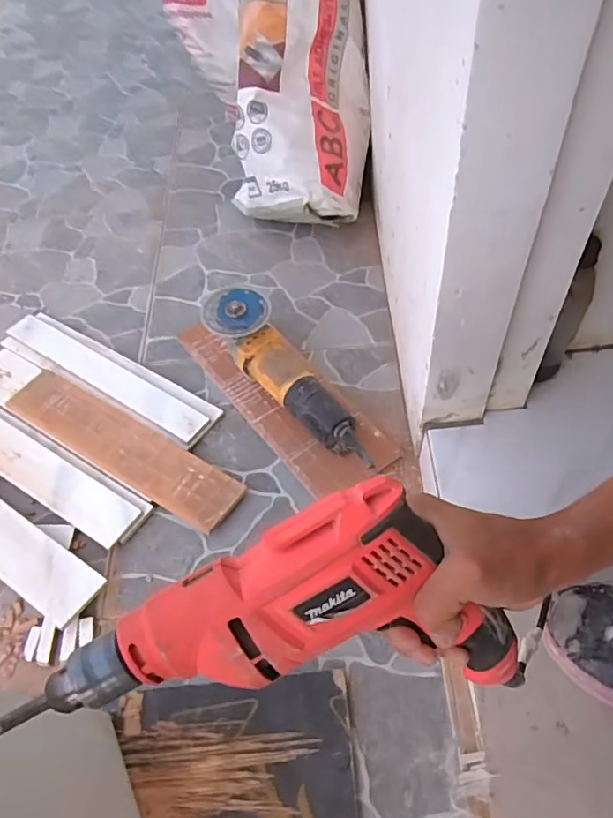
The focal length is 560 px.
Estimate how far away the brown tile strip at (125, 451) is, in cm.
76.3
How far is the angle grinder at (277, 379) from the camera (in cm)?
76.4
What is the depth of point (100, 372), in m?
0.832
